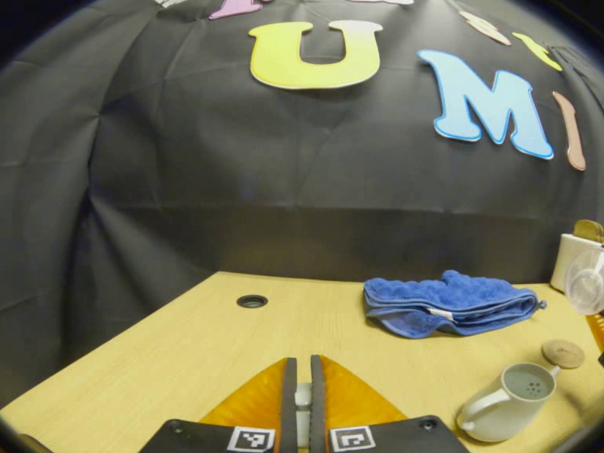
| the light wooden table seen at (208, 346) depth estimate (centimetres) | 30.2 |
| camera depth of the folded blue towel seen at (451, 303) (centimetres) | 37.5 |
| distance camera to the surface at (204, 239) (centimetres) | 61.3 |
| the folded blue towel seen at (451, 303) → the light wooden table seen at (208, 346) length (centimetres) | 41.2 |
